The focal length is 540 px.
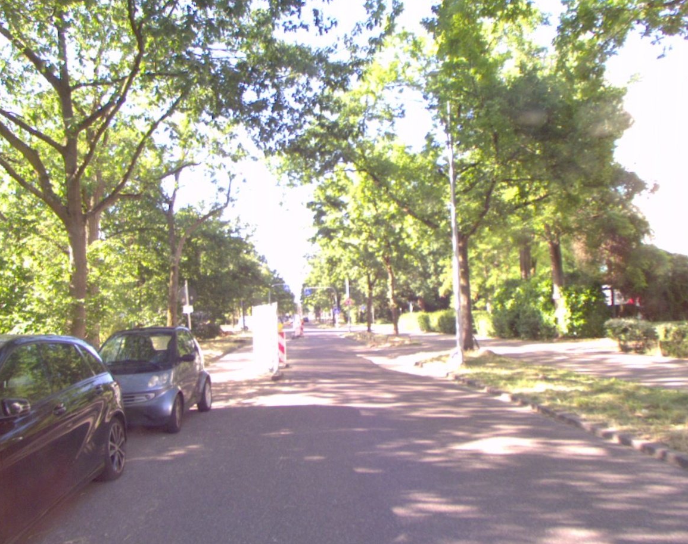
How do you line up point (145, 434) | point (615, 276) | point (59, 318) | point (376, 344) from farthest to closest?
point (376, 344)
point (615, 276)
point (59, 318)
point (145, 434)

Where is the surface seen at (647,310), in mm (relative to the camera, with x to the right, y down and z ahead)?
(12258, 1647, 22770)

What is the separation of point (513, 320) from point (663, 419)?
1903 centimetres

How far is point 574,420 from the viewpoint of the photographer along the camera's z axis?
8188 mm

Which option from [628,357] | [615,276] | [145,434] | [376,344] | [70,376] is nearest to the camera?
[70,376]

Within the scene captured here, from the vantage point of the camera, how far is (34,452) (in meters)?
3.59

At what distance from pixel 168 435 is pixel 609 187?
16310 mm

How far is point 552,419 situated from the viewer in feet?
27.4

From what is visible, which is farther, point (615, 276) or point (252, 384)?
point (615, 276)

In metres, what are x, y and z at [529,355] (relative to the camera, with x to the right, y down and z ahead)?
(6.32, 2.91, 18.82)

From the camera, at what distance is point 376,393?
38.4ft

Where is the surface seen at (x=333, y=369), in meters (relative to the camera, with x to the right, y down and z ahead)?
(-0.36, 3.14, 17.11)

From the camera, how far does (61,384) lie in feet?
14.9

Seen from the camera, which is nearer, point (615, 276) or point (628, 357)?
point (628, 357)

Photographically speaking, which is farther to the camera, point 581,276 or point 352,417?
point 581,276

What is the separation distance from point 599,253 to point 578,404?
1313 centimetres

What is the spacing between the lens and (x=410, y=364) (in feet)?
60.9

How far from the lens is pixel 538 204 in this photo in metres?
18.5

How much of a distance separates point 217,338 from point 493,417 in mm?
30169

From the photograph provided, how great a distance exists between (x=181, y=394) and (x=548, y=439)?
17.1ft

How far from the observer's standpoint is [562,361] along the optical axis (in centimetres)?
1658

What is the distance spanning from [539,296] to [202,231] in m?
17.4

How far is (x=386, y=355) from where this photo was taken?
23471 millimetres
